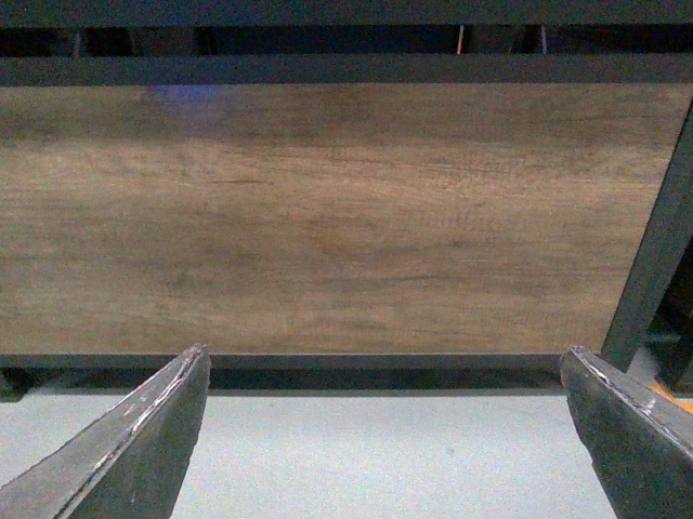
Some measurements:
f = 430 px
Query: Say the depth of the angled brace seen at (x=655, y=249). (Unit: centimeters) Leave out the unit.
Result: 51.9
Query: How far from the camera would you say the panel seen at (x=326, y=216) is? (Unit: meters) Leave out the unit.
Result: 0.512
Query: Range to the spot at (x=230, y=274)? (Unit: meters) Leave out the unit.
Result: 0.560
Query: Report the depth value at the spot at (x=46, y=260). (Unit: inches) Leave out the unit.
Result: 21.7
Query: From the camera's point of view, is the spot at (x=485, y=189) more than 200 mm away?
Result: Yes
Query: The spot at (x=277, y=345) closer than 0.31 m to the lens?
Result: No
